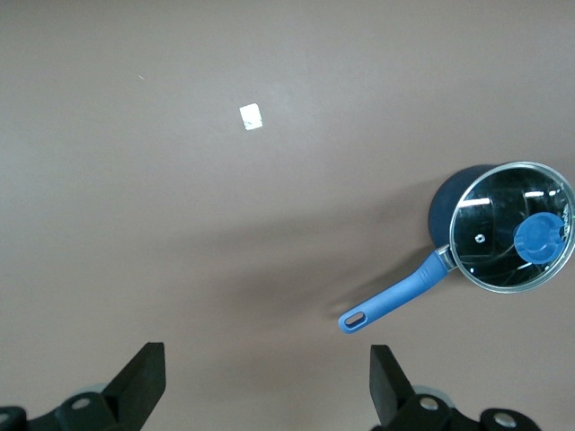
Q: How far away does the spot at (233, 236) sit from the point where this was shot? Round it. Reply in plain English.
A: The distance from the camera to the spot at (233, 236) is 52 centimeters.
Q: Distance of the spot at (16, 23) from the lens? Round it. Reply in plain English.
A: The camera is separated from the spot at (16, 23) by 46 centimeters.
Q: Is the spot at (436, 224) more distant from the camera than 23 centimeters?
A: Yes
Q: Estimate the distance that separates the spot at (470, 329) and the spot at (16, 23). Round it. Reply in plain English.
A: From the spot at (470, 329) to the spot at (16, 23) it is 79 centimeters.
